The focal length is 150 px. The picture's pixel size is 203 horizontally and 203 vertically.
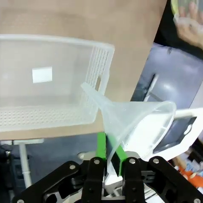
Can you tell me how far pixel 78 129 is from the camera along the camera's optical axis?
51.8cm

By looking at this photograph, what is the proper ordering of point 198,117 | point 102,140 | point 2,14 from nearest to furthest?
1. point 102,140
2. point 2,14
3. point 198,117

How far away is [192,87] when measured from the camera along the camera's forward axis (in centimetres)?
226.8

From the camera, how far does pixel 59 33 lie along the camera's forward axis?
1.082 feet

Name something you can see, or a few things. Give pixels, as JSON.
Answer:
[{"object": "clear funnel", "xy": [136, 120]}]

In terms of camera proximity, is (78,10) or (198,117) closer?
(78,10)

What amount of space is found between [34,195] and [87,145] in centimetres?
190.7

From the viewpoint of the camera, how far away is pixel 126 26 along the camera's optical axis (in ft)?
1.31

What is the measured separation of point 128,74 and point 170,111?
36.2 centimetres

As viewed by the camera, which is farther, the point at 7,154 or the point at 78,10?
the point at 7,154

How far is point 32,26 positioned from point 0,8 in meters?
0.09

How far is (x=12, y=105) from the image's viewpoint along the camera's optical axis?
36.1 cm

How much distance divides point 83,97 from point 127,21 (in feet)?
0.84

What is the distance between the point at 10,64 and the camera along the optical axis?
0.31m

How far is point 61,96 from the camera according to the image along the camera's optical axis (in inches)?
16.55

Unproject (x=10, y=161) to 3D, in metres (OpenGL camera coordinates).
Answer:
(-0.914, -0.598, -1.253)

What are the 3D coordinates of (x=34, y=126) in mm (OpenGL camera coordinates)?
(-164, -61, -346)

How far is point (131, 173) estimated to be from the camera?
88mm
